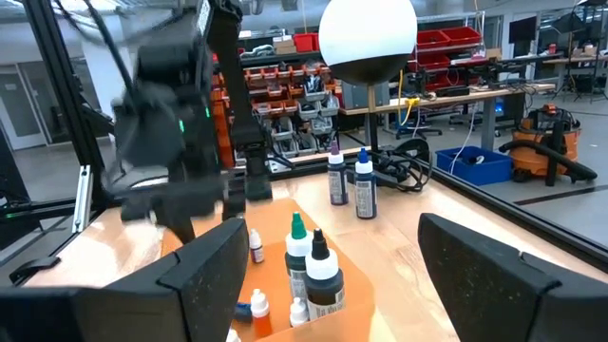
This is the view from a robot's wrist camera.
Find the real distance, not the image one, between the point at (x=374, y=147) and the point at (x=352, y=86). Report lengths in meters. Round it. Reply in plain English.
The vector from the point at (x=374, y=147) to the point at (x=352, y=86) has a length of 1.65 meters.
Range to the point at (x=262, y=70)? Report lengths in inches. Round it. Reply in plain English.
From the viewpoint of this photo, the point at (x=262, y=70) is 87 inches away.
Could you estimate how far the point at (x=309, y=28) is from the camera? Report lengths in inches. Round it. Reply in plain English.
The depth of the point at (x=309, y=28) is 172 inches.
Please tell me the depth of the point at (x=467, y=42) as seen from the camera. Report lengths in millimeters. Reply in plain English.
The camera is separated from the point at (x=467, y=42) by 2853 millimeters.
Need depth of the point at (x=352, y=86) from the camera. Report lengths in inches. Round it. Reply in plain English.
In this image, the depth of the point at (x=352, y=86) is roughly 88 inches.
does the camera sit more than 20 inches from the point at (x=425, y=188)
Yep
